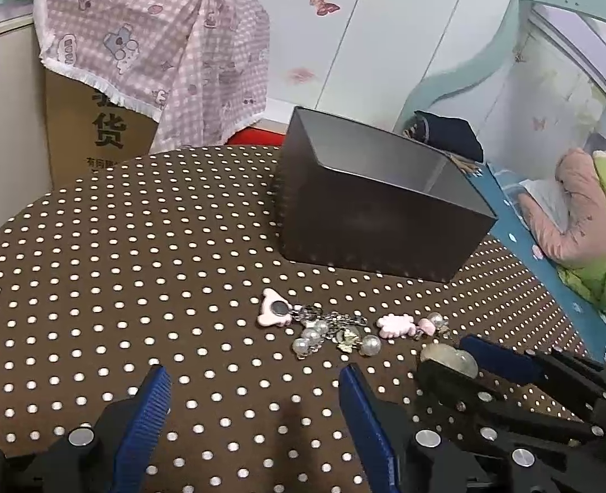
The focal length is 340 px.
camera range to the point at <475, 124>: 1517 millimetres
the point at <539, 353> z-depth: 172 millimetres
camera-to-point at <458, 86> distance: 1384 millimetres
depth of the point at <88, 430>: 63 millimetres
